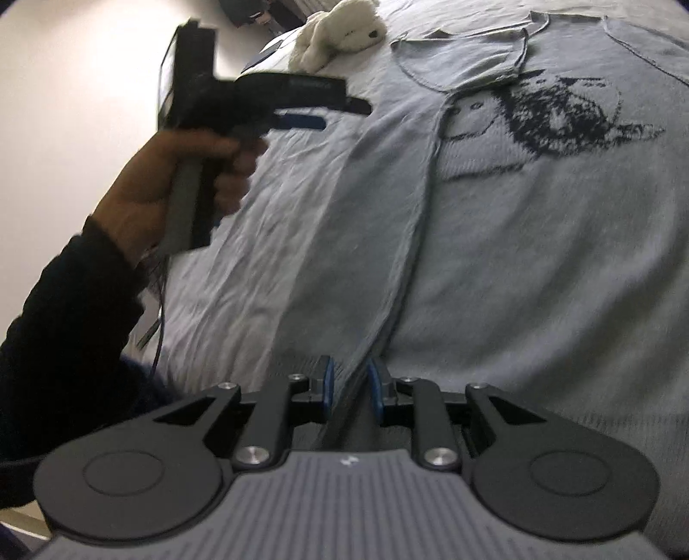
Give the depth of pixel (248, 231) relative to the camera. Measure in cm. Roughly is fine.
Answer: It's roughly 36 centimeters from the lens.
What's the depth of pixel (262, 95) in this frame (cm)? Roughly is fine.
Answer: Somewhere near 19 centimeters.
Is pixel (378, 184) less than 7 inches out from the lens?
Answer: Nope
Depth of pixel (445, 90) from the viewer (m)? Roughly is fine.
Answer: About 0.27 meters from the camera.
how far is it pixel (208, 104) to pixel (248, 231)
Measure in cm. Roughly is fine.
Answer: Just about 19 centimeters.
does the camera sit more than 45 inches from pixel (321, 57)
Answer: Nope
